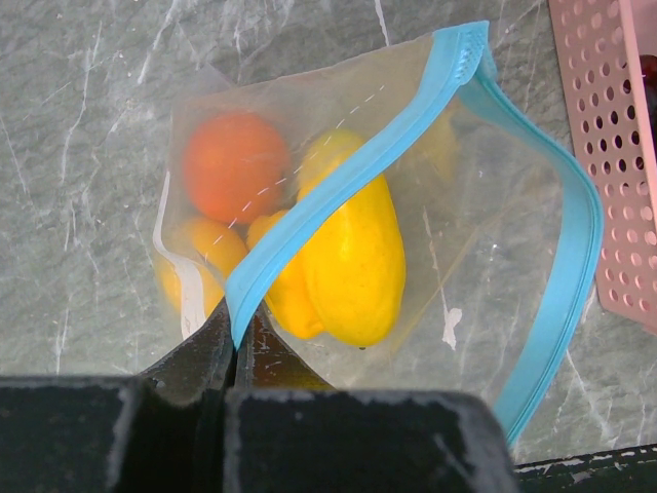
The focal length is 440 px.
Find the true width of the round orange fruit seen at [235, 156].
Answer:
The round orange fruit seen at [235, 156]: about 8.0 cm.
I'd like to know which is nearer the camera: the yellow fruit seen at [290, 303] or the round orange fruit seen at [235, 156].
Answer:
The closer one is the yellow fruit.
